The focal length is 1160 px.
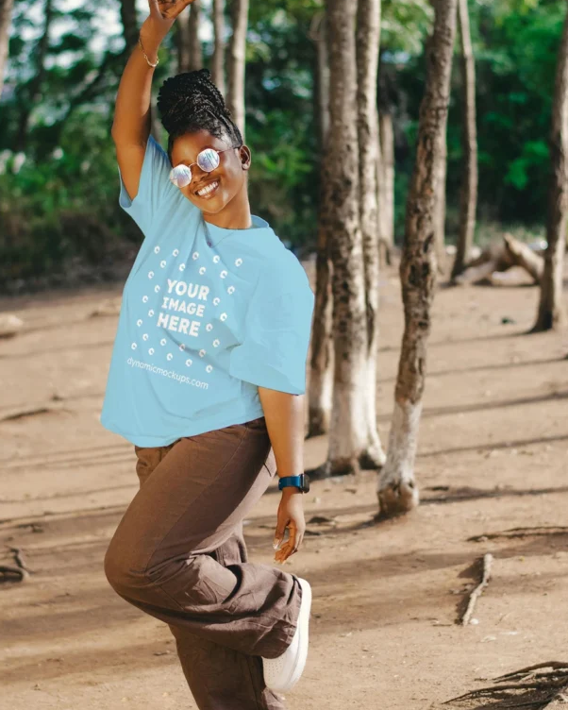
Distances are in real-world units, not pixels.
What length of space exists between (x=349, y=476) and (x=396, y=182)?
2169 centimetres

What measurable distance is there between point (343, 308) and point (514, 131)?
21.4 metres

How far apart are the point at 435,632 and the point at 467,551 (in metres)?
1.29

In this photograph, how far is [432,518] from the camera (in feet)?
23.3

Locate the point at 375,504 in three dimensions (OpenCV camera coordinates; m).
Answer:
(0.60, 0.98, 7.61)

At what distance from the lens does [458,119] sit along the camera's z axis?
29095 millimetres

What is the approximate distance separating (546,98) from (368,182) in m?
20.7

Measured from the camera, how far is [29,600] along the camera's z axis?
20.2ft

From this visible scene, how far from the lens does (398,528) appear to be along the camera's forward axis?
696 centimetres

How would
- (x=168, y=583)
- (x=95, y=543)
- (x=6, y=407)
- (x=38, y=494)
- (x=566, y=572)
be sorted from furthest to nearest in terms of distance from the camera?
(x=6, y=407), (x=38, y=494), (x=95, y=543), (x=566, y=572), (x=168, y=583)

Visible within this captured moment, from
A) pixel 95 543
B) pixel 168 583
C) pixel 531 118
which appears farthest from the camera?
pixel 531 118

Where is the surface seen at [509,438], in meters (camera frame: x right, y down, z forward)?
(1.84, 0.68, 9.45)

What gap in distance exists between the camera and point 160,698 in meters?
4.56

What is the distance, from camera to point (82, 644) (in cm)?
539

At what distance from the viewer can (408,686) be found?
14.6 feet

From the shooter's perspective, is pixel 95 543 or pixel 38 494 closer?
pixel 95 543

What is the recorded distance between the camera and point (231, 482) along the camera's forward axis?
10.4 feet

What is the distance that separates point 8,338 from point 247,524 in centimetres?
1047

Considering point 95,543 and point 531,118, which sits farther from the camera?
point 531,118

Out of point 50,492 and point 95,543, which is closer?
point 95,543

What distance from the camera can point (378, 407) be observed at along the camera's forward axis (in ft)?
36.7

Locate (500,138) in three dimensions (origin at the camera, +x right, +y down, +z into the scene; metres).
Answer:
(5.29, -5.29, 28.36)

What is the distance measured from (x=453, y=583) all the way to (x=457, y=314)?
36.6 ft
